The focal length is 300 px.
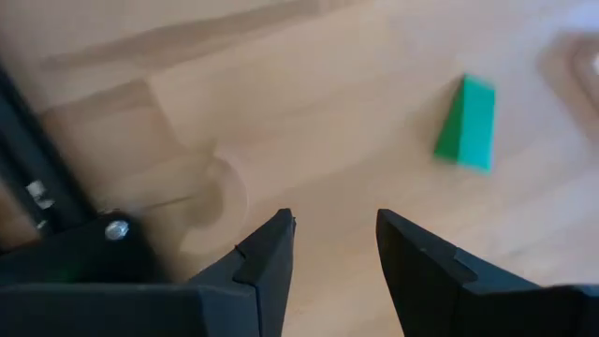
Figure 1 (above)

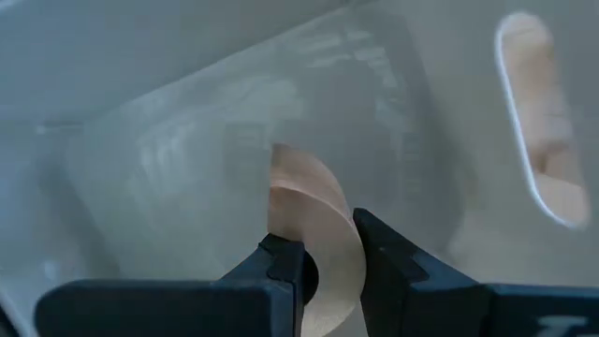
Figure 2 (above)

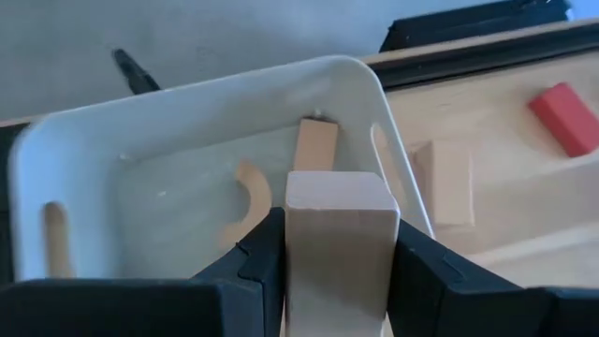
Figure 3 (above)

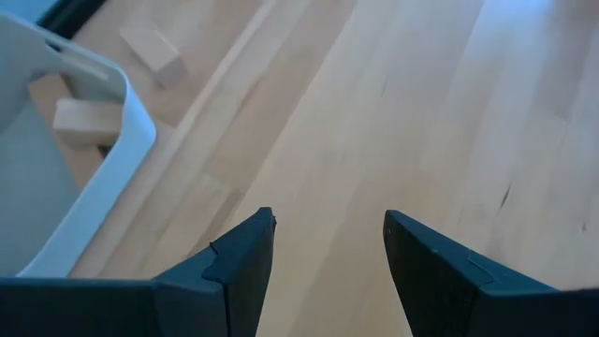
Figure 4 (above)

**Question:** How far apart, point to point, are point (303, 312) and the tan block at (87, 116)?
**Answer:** Best guess: 0.249 meters.

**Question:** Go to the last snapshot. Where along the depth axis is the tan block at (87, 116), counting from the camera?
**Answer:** Estimated at 0.251 meters.

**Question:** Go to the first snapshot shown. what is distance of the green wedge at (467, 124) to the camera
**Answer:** It's about 0.209 meters away.

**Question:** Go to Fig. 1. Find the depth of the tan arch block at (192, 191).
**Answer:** Roughly 0.187 meters.

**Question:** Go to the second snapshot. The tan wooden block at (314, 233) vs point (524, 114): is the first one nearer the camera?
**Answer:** Yes.

